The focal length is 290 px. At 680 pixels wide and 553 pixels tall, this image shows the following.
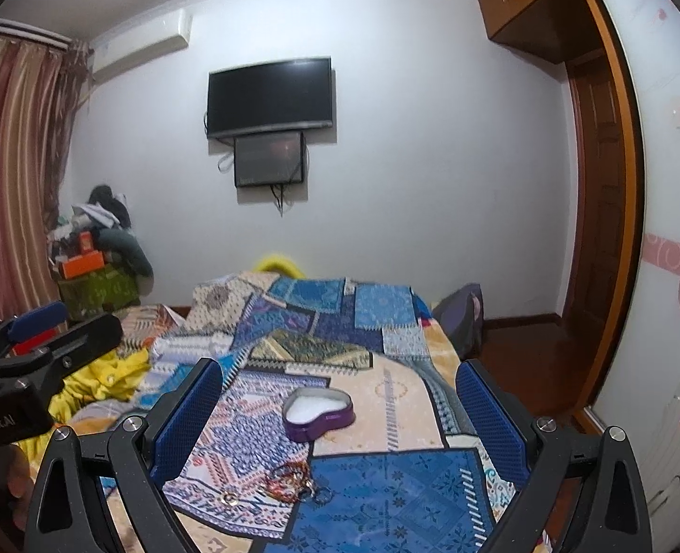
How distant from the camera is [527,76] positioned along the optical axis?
133.5 cm

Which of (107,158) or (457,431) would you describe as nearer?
(457,431)

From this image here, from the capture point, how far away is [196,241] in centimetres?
162.6

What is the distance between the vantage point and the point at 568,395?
1105mm

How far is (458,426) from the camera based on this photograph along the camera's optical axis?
1.108ft

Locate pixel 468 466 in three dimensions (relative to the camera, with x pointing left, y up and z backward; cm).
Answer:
(-14.9, -21.7, -25.8)

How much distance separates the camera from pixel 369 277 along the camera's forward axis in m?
1.714

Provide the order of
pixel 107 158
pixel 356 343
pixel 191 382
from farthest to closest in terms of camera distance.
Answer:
1. pixel 107 158
2. pixel 356 343
3. pixel 191 382

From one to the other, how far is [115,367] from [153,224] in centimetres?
126.7

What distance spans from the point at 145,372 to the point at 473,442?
29.15 inches

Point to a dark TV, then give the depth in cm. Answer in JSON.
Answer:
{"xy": [270, 96], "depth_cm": 134.3}

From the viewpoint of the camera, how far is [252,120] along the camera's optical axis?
4.523 feet

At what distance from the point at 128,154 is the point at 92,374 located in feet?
5.285

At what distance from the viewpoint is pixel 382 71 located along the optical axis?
53.94 inches

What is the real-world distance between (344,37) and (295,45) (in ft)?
0.974

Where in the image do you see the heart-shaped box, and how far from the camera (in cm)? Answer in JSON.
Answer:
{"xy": [318, 413], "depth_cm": 36.2}

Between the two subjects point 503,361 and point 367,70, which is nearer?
point 367,70

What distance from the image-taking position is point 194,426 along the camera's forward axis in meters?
0.083

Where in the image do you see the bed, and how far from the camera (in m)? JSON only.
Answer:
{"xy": [393, 504], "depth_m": 0.222}

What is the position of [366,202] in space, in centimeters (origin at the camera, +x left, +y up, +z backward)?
(-14.7, 41.2, -158.9)
